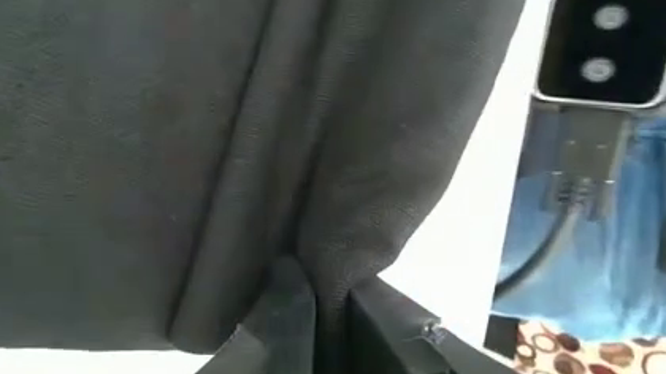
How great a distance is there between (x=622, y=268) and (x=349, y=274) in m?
0.74

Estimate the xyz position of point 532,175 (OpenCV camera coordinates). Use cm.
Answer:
(8.0, -0.5, 22.1)

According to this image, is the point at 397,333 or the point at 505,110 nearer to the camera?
the point at 397,333

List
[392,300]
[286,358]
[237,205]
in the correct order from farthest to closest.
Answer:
[237,205]
[392,300]
[286,358]

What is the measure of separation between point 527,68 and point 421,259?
0.09m

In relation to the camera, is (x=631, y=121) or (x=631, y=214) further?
(x=631, y=214)

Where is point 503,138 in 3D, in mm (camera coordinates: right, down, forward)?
(63, -18, 203)

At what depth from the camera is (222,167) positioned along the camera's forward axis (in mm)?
113

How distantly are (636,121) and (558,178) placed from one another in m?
0.03

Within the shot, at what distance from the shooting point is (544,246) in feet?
0.74

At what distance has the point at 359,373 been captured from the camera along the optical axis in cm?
8.2

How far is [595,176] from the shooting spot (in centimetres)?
21.0

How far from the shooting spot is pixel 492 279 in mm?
220

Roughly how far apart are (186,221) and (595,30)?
0.17 m

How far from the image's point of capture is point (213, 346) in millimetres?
113

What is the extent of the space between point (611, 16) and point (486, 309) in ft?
0.40

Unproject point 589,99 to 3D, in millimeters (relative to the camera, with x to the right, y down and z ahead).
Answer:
(93, -32, 201)

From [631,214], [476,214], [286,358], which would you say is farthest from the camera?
[631,214]

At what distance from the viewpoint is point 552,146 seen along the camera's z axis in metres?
0.21

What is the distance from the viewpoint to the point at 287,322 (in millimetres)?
74

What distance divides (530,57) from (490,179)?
0.05 m

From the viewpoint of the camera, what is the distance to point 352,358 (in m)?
0.09
